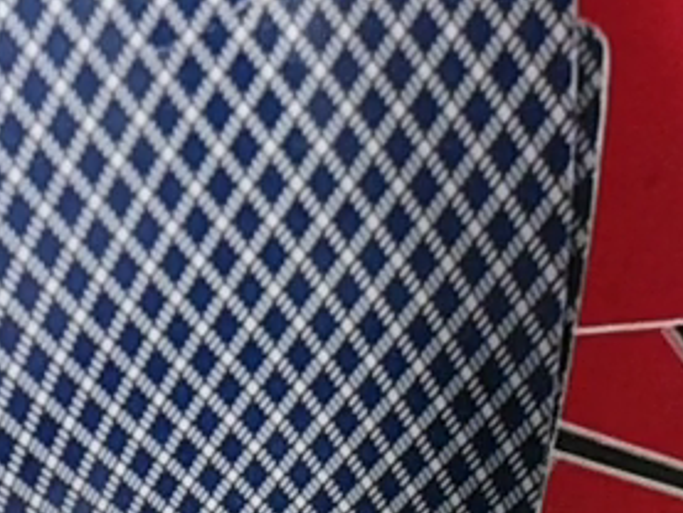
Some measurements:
The surface at [674, 260] is at a depth of fourteen centimetres.
The distance of the surface at [75, 267] from the surface at [674, 260] is about twelve centimetres.
The camera is separated from the surface at [506, 141] by six centimetres.
The surface at [341, 188] lies at roughly six centimetres from the camera.
From the surface at [176, 371] to the surface at [506, 141] it is three centimetres.
